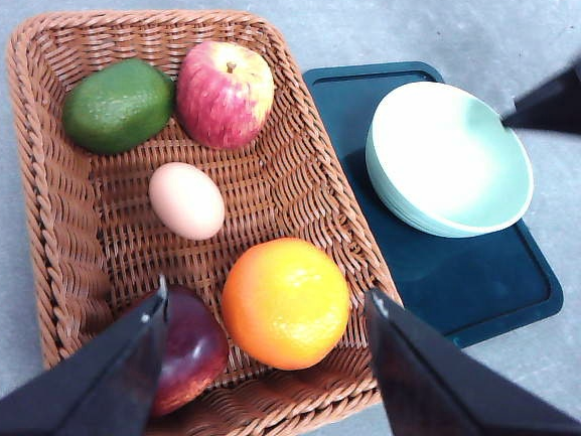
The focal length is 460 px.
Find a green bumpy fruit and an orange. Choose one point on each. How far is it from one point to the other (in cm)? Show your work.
Green bumpy fruit: at (121, 106), depth ≈ 30.1 cm
Orange: at (286, 304), depth ≈ 25.7 cm
Offset in the image plane ≈ 16.0 cm
Depth offset = 30.1 - 25.7 = 4.4 cm
Total distance = sqrt(offset in the image plane^2 + depth offset^2) = sqrt(16.0^2 + 4.4^2) = 16.6 cm
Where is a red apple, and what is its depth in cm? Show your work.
Position in the image: (226, 86)
Edge pixels: (215, 147), (232, 43)
Apparent span = sqrt((232 - 215)^2 + (147 - 43)^2) = 105 px
Physical span ≈ 7.7 cm
Distance from the camera = focal length * physical span / apparent span = 460 * 7.7 / 105 = 33.7 cm
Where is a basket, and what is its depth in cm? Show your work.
Position in the image: (101, 245)
Edge pixels: (30, 241), (354, 200)
Apparent span = sqrt((354 - 30)^2 + (241 - 200)^2) = 327 px
Physical span ≈ 19.8 cm
Distance from the camera = focal length * physical span / apparent span = 460 * 19.8 / 327 = 27.9 cm
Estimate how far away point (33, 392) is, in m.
0.08
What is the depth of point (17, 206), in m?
0.32
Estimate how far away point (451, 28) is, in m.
0.54
